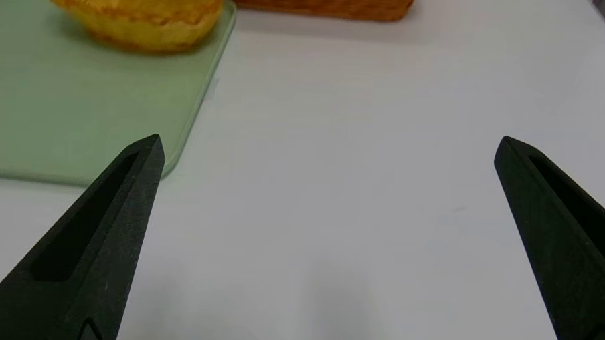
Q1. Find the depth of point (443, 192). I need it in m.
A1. 0.302

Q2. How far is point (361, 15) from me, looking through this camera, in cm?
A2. 45.5

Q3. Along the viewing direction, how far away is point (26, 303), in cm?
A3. 6.5

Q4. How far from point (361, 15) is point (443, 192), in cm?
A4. 23.7

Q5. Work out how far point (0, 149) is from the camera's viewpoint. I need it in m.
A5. 0.306

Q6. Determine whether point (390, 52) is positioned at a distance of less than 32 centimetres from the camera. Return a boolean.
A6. false

